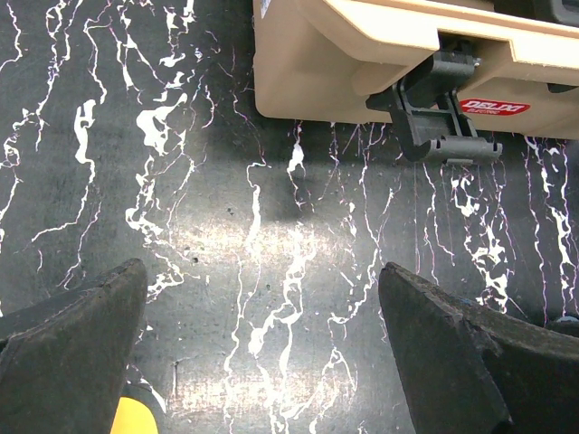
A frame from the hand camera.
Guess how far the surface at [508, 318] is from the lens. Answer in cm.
I'd estimate 9.3 centimeters.
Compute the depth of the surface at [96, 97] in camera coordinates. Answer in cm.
Approximately 30.4 centimeters.
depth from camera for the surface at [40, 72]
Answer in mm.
292 millimeters.
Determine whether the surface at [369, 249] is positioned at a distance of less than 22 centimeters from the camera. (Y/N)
N
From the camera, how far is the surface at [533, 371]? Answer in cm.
Close to 6.6 centimeters.
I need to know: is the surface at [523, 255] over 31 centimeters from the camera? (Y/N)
Y
